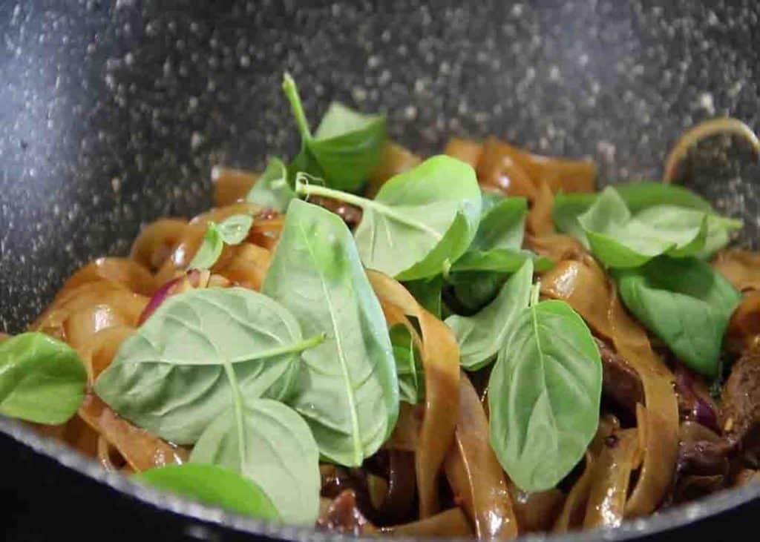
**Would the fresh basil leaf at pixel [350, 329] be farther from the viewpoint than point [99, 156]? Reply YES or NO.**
NO

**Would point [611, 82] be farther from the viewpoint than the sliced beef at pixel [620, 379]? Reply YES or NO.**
YES

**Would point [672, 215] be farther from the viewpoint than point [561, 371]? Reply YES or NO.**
YES

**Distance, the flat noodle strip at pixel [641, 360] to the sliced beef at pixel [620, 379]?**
Just about 1.7cm.

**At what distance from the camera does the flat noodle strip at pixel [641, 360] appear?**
That's 43.3cm.

